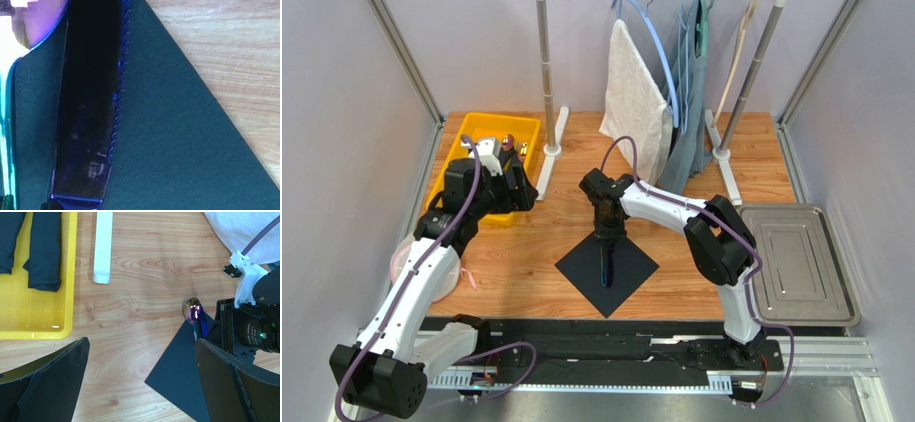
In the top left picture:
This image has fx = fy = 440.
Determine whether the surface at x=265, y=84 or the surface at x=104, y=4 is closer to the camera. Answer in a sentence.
Of the surface at x=265, y=84 and the surface at x=104, y=4, the shallower in depth is the surface at x=104, y=4.

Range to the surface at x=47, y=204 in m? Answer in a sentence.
The estimated depth of the surface at x=47, y=204 from the camera is 0.133 meters.

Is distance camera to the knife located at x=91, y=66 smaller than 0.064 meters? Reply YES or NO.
NO

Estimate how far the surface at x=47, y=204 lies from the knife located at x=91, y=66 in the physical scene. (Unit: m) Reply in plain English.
Straight-line distance, the knife located at x=91, y=66 to the surface at x=47, y=204: 0.044 meters.

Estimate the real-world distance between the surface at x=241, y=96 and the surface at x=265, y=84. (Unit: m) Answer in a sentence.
The surface at x=241, y=96 and the surface at x=265, y=84 are 0.007 meters apart.

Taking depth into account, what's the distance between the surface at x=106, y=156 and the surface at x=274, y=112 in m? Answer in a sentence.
Measured in 3D, the distance from the surface at x=106, y=156 to the surface at x=274, y=112 is 0.053 meters.

